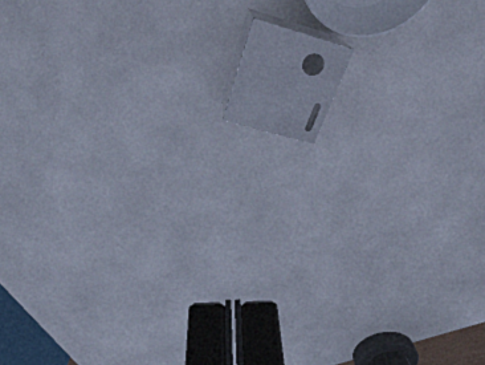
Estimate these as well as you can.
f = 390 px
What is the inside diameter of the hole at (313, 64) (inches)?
0.7 inches

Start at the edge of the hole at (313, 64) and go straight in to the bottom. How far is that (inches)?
0.8 inches

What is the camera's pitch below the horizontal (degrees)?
60°

